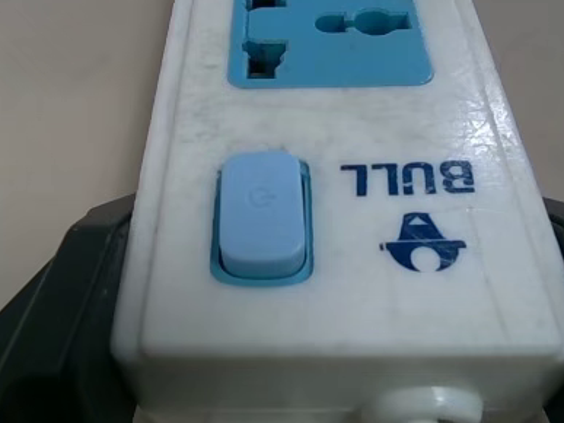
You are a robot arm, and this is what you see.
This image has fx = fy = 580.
Find the true width of the switch. [mm]
=> Approximately 10mm.
